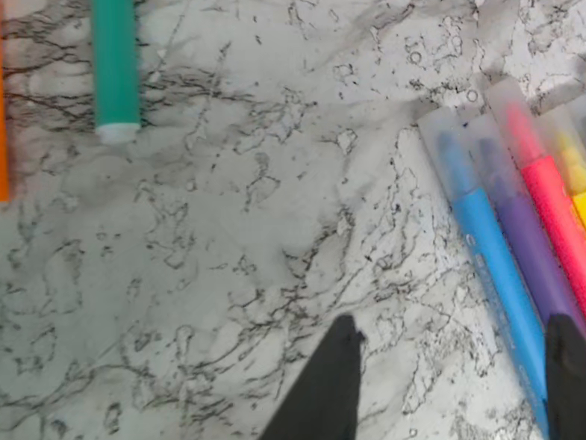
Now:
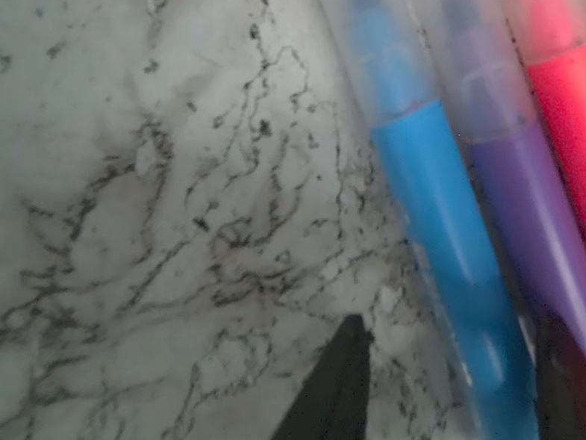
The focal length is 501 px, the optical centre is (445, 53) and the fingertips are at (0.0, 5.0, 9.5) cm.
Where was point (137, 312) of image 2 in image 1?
[337, 308]
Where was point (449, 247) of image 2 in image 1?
[494, 261]
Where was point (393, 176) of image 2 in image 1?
[463, 225]
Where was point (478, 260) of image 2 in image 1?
[506, 266]
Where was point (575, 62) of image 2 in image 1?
[541, 165]
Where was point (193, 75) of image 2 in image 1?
[364, 184]
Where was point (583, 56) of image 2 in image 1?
[544, 162]
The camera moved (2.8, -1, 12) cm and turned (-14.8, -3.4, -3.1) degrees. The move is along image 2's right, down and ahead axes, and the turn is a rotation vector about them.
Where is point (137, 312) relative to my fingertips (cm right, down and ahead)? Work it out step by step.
In image 1: (337, 308)
Lens distortion: small
Corrected for the turn = (337, 308) rotated by (14.8, 3.4, 3.1) degrees = (367, 155)
Disparity in x = 367 - 137 = 230 px
Pixels from centre = 367 - 445 = -78 px
Depth = (focal length · move right - pixels from centre · move ahead) / disparity = (501 · 2.8 - (-78) · 12) / 230 = (1402.8 - (-936)) / 230 = 2338.8 / 230 = 10.2 cm
Right of the camera ≈ -6.3 cm
Down from the camera ≈ 4.9 cm
From the fingertips = (right, down, depth) - fingertips = (-6.3, 4.9, 10.2) - (0.0, 5.0, 9.5) = (-6.3, -0.1, 0.7) cm
If I closed now, would that point be between the fingertips? no
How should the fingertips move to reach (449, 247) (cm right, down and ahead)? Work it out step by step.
In image 1: (494, 261)
Lens distortion: small, but non-square pixels can throw off triangulation
Depth ≈ 9.3 cm
Right of the camera ≈ 0.1 cm
Down from the camera ≈ 3.4 cm
From the fingertips = (right, down, depth) - fingertips = (0.1, 3.4, 9.3) - (0.0, 5.0, 9.5) = (0.1, -1.6, -0.2) cm
If I closed now, would that point be between the fingertips? maybe
